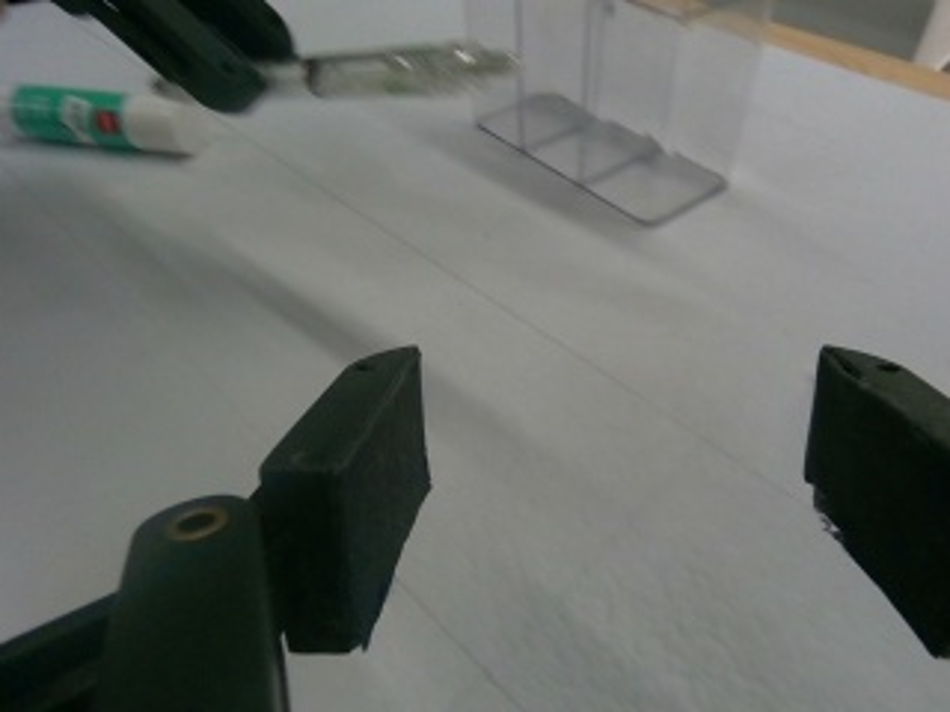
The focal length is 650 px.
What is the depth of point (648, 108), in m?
0.240
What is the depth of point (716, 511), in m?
0.181
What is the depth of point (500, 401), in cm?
20.7
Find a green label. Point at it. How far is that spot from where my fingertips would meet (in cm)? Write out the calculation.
Where the fingertips would meet: at (610, 392), depth ≈ 11.2 cm
Green label: at (60, 114), depth ≈ 29.6 cm
Forward = object depth − fingertip depth = 29.6 − 11.2 = 18.4 cm
Right of the fingertips ≈ -23.9 cm
Down from the fingertips ≈ -11.8 cm
Straight-line distance = √(forward² + right² + down²) = √(18.4² + (-23.9)² + (-11.8)²) = 32.4 cm
